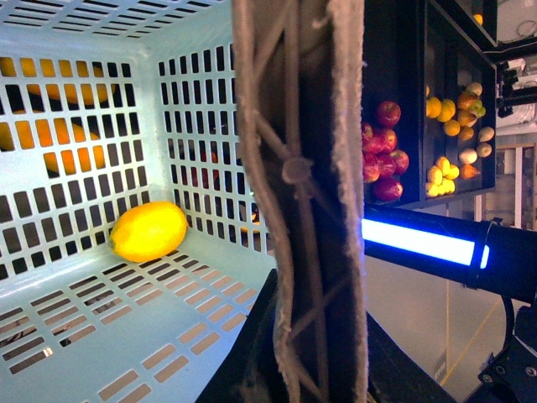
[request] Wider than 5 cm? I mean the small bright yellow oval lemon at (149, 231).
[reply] Yep.
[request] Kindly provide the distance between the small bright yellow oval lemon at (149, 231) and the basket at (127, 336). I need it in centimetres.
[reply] 10.7 cm.
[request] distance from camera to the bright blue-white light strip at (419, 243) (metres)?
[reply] 0.289 m.
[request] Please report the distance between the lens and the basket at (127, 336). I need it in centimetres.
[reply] 24.8 cm.
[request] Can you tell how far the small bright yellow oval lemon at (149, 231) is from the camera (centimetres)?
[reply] 32.6 cm.
